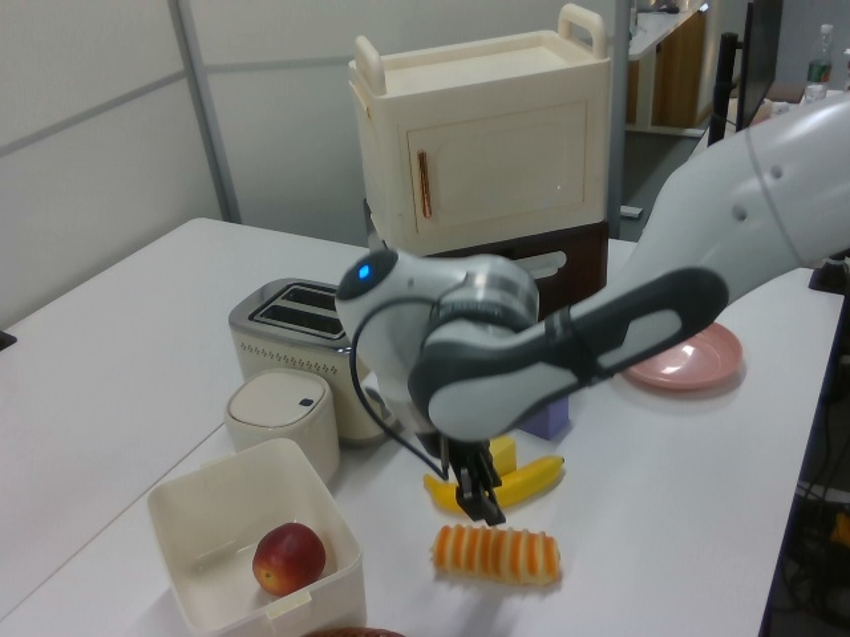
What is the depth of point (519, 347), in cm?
61.7
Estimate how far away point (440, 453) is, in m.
0.82
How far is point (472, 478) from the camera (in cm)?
84.2
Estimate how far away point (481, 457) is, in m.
0.85
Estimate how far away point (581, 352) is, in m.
0.60
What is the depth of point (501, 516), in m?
0.89
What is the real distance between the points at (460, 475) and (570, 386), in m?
0.26
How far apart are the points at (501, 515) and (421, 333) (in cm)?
27.7
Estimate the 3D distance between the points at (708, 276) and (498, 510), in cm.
41.6
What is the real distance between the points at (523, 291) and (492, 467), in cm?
29.8
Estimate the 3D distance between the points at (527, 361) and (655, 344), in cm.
9.4
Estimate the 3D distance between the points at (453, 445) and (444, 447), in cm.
1.0
